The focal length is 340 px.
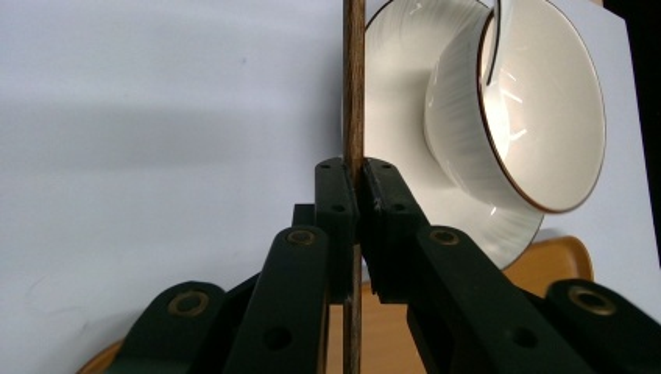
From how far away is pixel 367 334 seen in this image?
189mm

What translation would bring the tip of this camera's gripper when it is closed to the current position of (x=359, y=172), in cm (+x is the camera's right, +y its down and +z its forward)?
(0.4, 0.0, -0.6)

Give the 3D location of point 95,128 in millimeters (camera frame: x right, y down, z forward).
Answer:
(-96, -24, 137)

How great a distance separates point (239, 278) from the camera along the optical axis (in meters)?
0.164

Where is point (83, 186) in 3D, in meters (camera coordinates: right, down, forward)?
(-0.098, 0.000, 0.133)

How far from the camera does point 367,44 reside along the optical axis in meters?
0.184

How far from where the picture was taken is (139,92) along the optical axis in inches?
5.80

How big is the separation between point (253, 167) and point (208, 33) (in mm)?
70

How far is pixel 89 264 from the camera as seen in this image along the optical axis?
0.135 m

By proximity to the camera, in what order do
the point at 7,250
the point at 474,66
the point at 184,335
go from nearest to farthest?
the point at 184,335
the point at 7,250
the point at 474,66

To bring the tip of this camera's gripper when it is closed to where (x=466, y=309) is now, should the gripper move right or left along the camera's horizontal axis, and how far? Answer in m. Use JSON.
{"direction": "right", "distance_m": 0.017}

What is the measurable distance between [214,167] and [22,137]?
7.0 cm

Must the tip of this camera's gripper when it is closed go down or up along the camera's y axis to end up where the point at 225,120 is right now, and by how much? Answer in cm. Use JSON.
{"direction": "up", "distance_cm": 2.8}

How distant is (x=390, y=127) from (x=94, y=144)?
0.497ft

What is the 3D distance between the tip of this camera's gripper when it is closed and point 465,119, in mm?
81

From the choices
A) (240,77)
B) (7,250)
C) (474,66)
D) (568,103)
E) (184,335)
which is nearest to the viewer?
(184,335)

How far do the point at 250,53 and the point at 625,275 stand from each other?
429mm

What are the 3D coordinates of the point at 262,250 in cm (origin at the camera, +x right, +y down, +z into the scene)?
(-3.4, 3.2, 17.1)

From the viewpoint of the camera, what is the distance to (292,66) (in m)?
0.187

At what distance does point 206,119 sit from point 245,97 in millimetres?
23

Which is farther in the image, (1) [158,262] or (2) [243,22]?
(2) [243,22]

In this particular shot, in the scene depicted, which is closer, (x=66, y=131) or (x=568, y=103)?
(x=66, y=131)

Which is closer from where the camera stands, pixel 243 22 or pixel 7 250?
pixel 7 250

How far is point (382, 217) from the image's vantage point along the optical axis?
3.12 inches

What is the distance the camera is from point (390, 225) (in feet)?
0.254

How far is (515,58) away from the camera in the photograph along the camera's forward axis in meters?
0.204

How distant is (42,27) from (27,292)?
101mm
